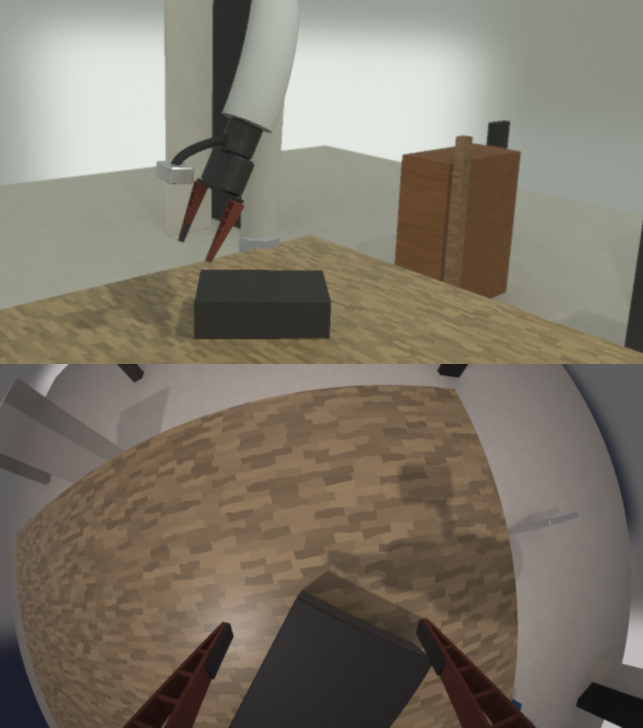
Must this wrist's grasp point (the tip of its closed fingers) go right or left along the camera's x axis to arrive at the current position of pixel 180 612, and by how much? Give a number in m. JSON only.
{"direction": "left", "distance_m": 0.169}

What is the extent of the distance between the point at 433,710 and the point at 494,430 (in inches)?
67.92

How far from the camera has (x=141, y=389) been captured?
1.173 metres

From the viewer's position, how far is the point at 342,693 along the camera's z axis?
0.550ft

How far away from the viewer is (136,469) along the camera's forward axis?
24.8 centimetres

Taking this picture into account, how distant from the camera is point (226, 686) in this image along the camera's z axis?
0.224m

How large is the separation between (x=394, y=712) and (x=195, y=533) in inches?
10.97

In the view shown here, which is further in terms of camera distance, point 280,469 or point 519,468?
point 519,468

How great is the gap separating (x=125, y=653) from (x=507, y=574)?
547mm

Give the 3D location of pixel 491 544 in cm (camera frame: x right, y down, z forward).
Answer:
(21.9, -0.1, 24.2)

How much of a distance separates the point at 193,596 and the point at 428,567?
269mm

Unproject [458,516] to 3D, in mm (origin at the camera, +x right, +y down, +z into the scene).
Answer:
(167, -35, 245)

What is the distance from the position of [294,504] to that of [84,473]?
1.258m

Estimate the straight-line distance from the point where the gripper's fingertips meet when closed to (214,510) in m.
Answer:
0.203

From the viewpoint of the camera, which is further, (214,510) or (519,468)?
(519,468)

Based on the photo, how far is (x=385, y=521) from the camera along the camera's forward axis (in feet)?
0.798

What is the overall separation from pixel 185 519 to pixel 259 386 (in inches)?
52.56

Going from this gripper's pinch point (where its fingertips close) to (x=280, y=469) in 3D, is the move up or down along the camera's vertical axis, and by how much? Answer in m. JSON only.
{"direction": "up", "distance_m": 0.128}

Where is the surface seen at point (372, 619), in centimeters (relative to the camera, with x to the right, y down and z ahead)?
(5.5, 7.9, 23.4)

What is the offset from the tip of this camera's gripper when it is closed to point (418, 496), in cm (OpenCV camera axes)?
(11.0, -9.8, 14.1)

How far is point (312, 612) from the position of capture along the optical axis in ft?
0.571

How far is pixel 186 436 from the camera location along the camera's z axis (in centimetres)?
25.2

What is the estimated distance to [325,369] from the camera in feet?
3.837

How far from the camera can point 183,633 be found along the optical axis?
230mm
